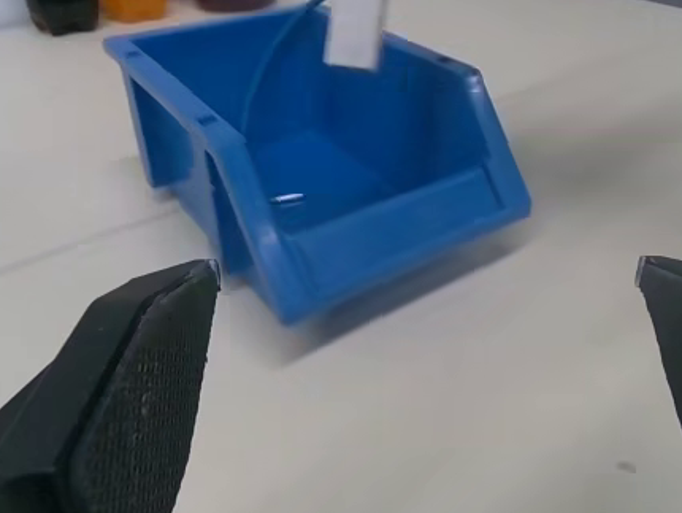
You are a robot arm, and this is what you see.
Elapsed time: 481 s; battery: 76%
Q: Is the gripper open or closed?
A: It is open.
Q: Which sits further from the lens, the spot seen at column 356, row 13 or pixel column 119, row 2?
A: pixel column 119, row 2
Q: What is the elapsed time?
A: 481 s
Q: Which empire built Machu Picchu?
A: The Inca Empire built Machu Picchu.
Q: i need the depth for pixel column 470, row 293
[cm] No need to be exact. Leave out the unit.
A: 26
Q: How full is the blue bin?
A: The blue bin is nearly empty.
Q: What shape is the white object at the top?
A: Rectangular
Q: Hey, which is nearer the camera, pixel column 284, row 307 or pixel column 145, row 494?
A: pixel column 145, row 494
